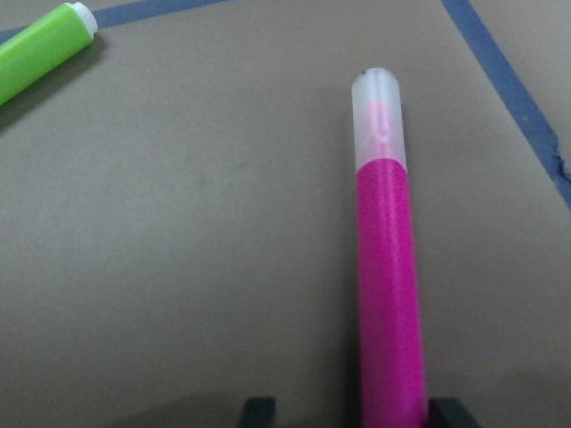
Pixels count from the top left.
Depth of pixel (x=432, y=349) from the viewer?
16.7 cm.
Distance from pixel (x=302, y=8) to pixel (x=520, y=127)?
9.2 cm.
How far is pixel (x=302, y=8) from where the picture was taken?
23.5 cm.
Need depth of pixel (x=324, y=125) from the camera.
20.7 cm.
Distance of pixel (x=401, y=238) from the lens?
17.0 cm.
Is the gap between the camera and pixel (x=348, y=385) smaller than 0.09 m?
No.
